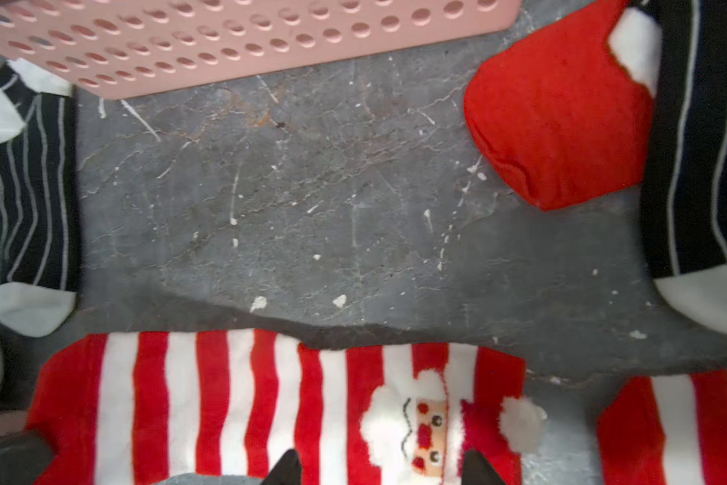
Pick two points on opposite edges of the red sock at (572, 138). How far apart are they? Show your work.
Actual size: about 8.0 cm
Edge pixels: (537, 30), (592, 197)
Size in pixels = sqrt((592 - 537)^2 + (197 - 30)^2) = 176 px
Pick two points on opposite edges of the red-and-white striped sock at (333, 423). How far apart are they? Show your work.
Actual size: about 24.2 cm
Edge pixels: (29, 415), (541, 429)
Size in pixels = sqrt((541 - 29)^2 + (429 - 415)^2) = 512 px
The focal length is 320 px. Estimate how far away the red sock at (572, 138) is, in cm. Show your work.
Distance from the camera = focal length * actual size / size in pixels = 320 * 8.0 / 176 = 14.5 cm
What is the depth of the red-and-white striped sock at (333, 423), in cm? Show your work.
Distance from the camera = focal length * actual size / size in pixels = 320 * 24.2 / 512 = 15.1 cm
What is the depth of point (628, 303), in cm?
14.5
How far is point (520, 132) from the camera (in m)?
0.15
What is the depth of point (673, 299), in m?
0.14
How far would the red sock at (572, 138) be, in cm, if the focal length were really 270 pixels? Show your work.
Distance from the camera = focal length * actual size / size in pixels = 270 * 8.0 / 176 = 12.3 cm
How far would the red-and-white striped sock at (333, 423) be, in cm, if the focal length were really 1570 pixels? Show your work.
Distance from the camera = focal length * actual size / size in pixels = 1570 * 24.2 / 512 = 74.2 cm
